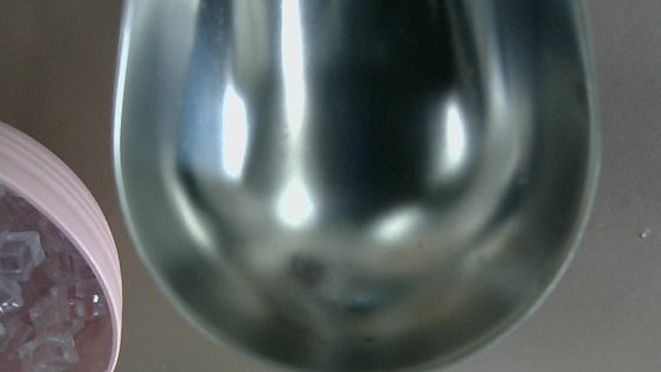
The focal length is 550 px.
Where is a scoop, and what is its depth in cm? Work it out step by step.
Pixel: (355, 141)
Endpoints: (136, 242), (575, 242)
Apparent size = 575 - 136 = 439 px
Physical size ≈ 11.9 cm
Distance from the camera = focal length * physical size / apparent size = 550 * 11.9 / 439 = 14.9 cm
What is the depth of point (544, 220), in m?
0.143
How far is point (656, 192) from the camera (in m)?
0.350
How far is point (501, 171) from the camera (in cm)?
14.0
